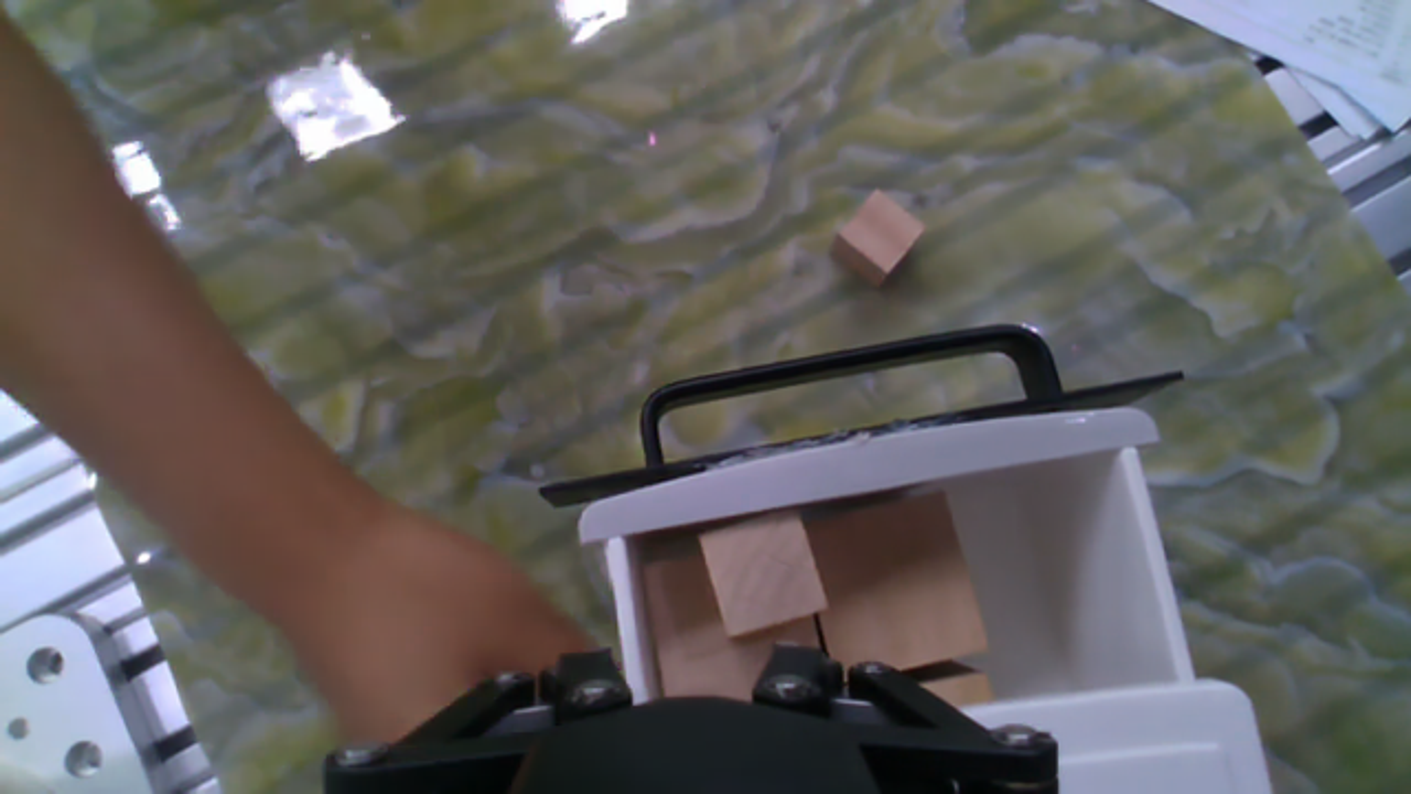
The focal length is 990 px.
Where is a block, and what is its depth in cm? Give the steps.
Pixel: (757, 552)
Endpoints: (748, 521), (777, 623)
Size in pixels = √((777 − 748)² + (623 − 521)²) = 106 px
Actual size ≈ 3.2 cm
Depth = focal length × actual size / size in pixels = 990 × 3.2 / 106 = 29.9 cm
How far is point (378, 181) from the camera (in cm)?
49.8
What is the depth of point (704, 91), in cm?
50.8
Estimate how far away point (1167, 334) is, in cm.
48.9
